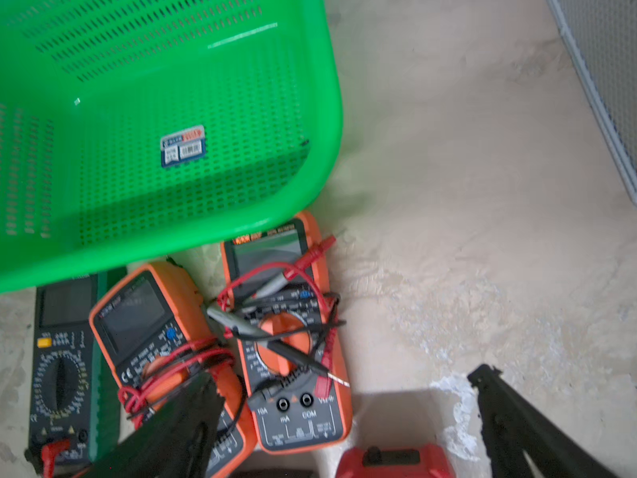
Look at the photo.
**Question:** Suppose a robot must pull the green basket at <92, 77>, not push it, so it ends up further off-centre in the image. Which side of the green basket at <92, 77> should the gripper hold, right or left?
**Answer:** Left

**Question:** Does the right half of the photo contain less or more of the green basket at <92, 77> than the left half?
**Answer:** Less

